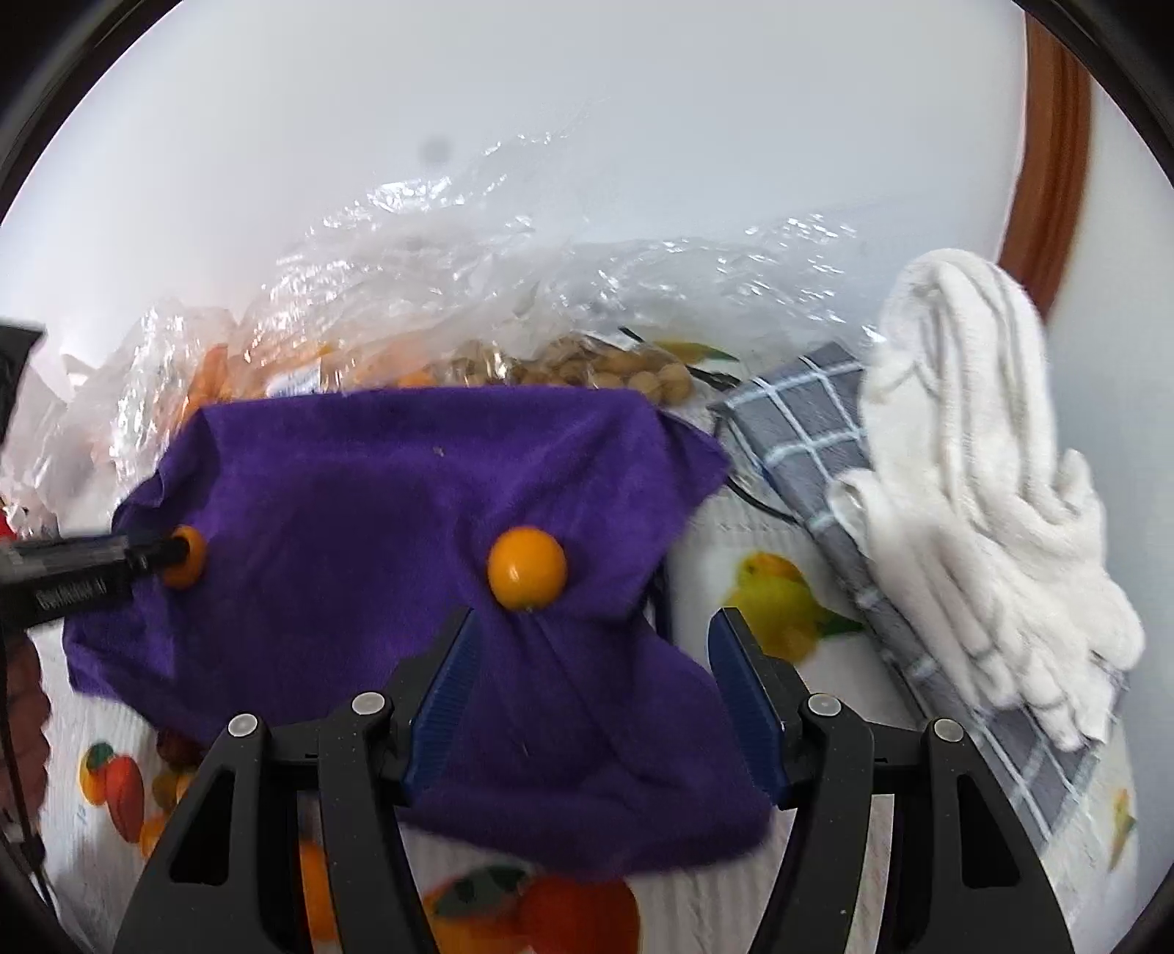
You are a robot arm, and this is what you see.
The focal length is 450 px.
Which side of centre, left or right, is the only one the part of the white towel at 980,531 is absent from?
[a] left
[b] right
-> [a] left
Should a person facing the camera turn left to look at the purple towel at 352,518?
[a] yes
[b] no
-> [b] no
